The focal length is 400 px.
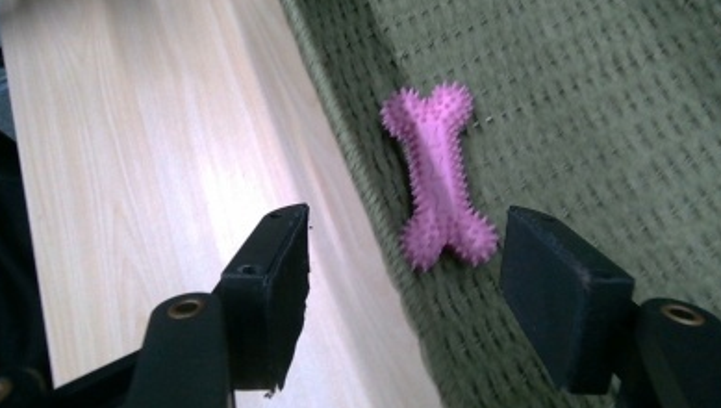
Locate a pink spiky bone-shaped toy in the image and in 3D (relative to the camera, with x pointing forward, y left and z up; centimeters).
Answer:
(438,180), at (24.0, -4.6, 1.4)

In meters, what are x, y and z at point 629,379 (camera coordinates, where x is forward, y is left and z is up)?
(0.067, -0.045, -0.030)

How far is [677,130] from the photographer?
25.5cm

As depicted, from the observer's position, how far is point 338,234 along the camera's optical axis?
27.2cm

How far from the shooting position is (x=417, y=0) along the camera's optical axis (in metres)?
0.31

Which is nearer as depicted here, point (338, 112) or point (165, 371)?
point (165, 371)

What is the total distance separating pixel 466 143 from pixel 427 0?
4.75 inches

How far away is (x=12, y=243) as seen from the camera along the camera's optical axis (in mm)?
391

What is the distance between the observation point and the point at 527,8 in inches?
11.50

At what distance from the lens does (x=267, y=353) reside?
0.238 ft

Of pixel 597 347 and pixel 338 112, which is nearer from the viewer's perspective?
pixel 597 347

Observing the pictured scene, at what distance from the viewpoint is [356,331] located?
25.4 cm

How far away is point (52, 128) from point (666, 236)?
45.4 centimetres

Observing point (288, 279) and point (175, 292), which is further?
point (175, 292)

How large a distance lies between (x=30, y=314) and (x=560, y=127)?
46.5 cm

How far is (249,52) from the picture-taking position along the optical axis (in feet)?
1.06

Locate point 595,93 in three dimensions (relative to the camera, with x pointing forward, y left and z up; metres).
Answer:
(0.269, -0.160, 0.075)

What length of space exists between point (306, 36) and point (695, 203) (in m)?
0.25
